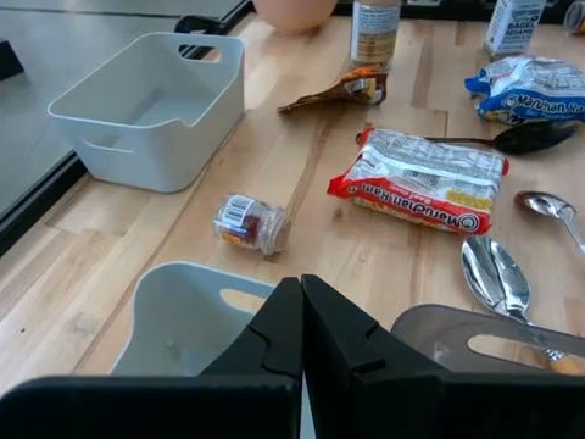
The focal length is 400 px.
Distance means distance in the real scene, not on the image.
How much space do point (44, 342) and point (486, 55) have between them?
0.62m

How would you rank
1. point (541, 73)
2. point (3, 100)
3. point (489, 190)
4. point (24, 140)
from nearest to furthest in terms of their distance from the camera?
point (489, 190)
point (541, 73)
point (24, 140)
point (3, 100)

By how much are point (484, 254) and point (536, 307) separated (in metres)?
0.05

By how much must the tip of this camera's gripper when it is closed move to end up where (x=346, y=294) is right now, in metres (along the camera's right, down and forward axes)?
(0.039, 0.036, 0.191)

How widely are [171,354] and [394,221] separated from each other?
214 millimetres

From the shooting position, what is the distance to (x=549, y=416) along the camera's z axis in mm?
38

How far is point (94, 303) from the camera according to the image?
0.30 m

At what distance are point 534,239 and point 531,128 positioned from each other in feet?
0.44

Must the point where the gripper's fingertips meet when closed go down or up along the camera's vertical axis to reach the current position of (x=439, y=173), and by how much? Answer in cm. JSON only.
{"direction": "up", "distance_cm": 5.9}

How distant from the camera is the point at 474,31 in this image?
624mm

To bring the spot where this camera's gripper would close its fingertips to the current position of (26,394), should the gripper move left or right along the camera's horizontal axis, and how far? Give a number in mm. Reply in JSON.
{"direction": "left", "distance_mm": 25}

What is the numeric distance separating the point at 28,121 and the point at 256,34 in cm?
217.2

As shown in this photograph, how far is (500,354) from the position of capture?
0.27 m

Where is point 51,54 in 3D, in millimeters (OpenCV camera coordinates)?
(-1824, -1253, 2842)

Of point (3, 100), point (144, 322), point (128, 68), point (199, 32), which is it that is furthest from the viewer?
point (3, 100)

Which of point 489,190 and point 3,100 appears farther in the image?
point 3,100

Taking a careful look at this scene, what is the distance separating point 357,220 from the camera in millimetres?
355

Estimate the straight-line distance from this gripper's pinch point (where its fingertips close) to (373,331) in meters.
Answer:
0.04

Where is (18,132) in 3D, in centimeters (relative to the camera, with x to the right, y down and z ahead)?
(-156.4, -49.9, 212.6)

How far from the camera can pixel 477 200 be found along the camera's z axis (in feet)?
1.04

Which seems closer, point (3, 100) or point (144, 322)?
point (144, 322)

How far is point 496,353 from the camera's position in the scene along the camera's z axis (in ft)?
0.88

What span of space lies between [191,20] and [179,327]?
0.56 m

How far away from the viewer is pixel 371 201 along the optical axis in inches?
13.43

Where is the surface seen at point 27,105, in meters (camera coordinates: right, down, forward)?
(-1.658, -0.713, 2.331)

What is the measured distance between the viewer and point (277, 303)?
8.6 cm
